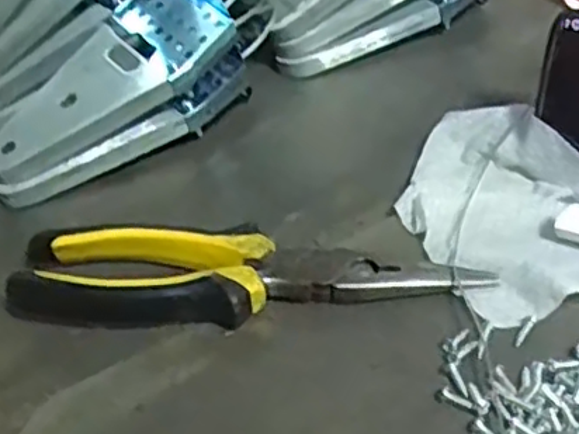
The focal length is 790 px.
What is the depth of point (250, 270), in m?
0.305
